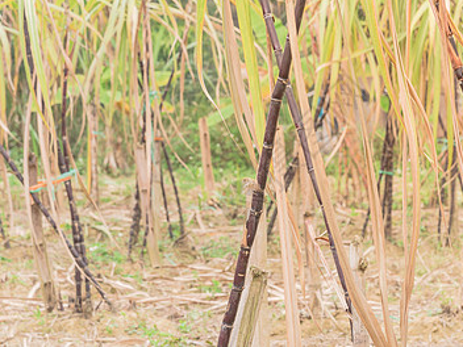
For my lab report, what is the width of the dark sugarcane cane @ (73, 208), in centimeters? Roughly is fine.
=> 3cm
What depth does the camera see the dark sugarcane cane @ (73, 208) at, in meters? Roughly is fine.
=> 4.77m
